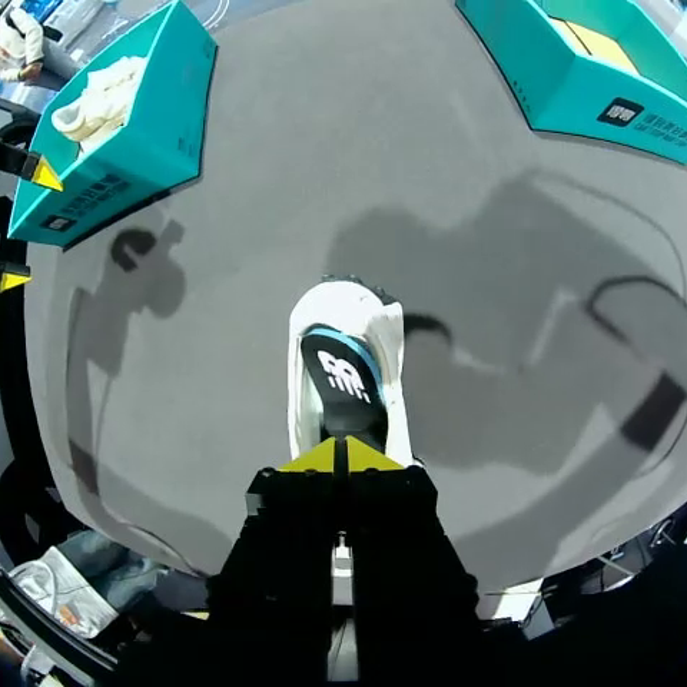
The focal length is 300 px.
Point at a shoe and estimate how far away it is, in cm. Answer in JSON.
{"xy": [345, 349], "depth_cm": 17.8}
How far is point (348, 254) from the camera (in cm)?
29.1
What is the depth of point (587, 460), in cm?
24.8
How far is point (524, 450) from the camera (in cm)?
26.5
